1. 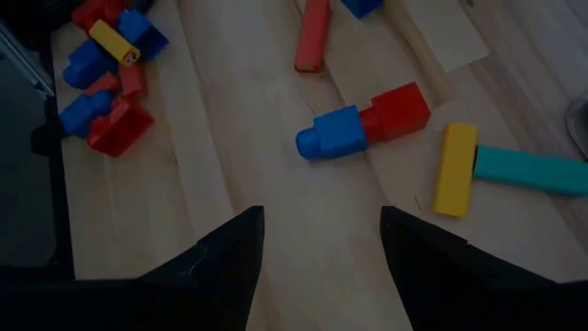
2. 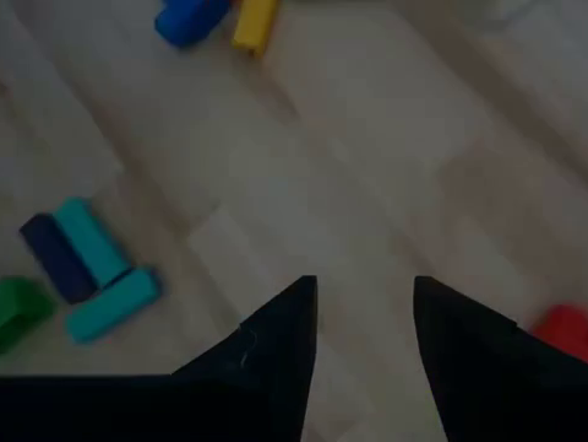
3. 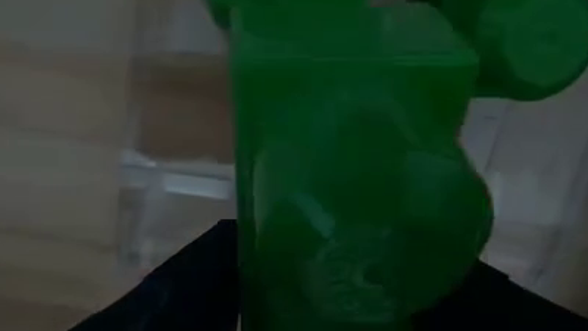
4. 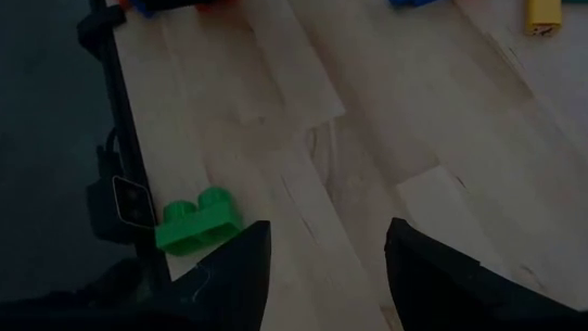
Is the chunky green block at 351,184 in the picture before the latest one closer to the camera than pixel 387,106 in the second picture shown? yep
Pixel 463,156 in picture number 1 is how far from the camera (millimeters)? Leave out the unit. 235
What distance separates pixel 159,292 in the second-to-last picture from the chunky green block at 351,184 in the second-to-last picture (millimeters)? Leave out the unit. 33
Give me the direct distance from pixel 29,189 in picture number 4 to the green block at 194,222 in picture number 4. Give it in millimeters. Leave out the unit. 213
